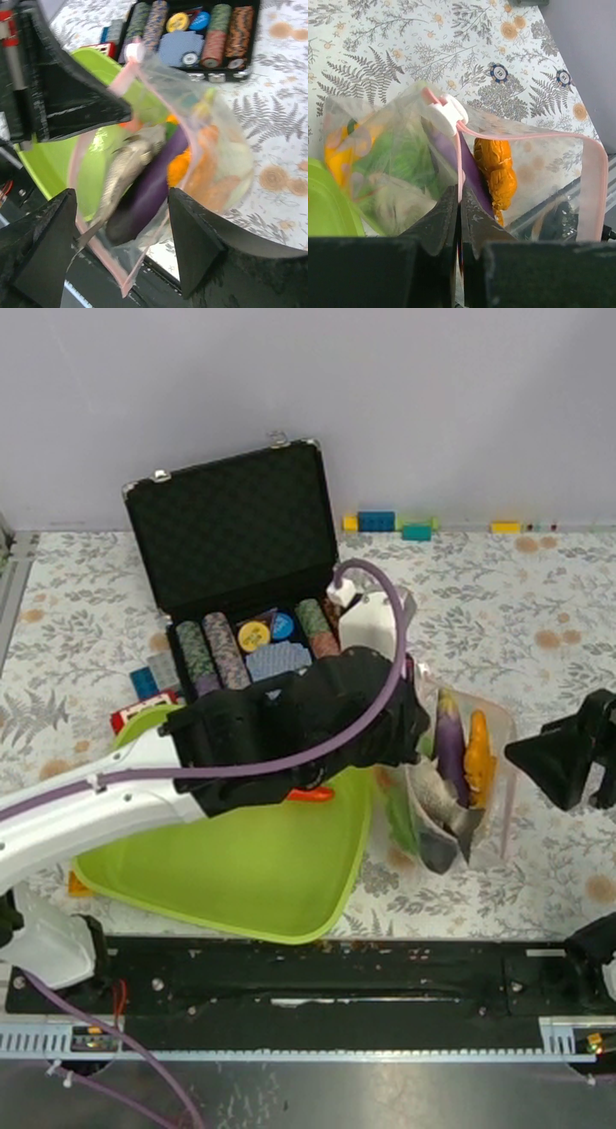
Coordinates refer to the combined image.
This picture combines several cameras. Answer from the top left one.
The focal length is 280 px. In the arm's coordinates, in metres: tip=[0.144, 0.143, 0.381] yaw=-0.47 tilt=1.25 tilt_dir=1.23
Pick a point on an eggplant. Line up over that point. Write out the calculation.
Eggplant: pixel (150, 186)
Going straight down, the gripper lands at: (204, 238)
Gap right in the image ≈ -0.022 m
Gap up in the image ≈ 0.037 m
Image right, in the arm's axes = (cos(yaw), sin(yaw)) = (cos(-0.47), sin(-0.47)) = (0.892, -0.453)
Image up, in the arm's axes = (-sin(yaw), cos(yaw)) = (0.453, 0.892)
Move = gap right * image right + gap up * image up = -0.022 * (0.892, -0.453) + 0.037 * (0.453, 0.892) = (-0.003, 0.043) m
Goal = tip + move = (0.144, 0.143) + (-0.003, 0.043) = (0.141, 0.186) m
Distance to move = sqrt((-0.003)^2 + 0.043^2) = 0.043 m
Already lined up (within 0.02 m)? 0.043 >= 0.02, so no
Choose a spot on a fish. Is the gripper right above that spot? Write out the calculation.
Fish: pixel (124, 170)
Going straight down, the gripper lands at: (204, 238)
Gap right in the image ≈ -0.041 m
Gap up in the image ≈ 0.050 m
Image right, in the arm's axes = (cos(yaw), sin(yaw)) = (cos(-0.47), sin(-0.47)) = (0.892, -0.453)
Image up, in the arm's axes = (-sin(yaw), cos(yaw)) = (0.453, 0.892)
Move = gap right * image right + gap up * image up = -0.041 * (0.892, -0.453) + 0.050 * (0.453, 0.892) = (-0.014, 0.063) m
Goal = tip + move = (0.144, 0.143) + (-0.014, 0.063) = (0.130, 0.206) m
Distance to move = sqrt((-0.014)^2 + 0.063^2) = 0.065 m
Lined up (within 0.02 m)? 0.065 >= 0.02, so no
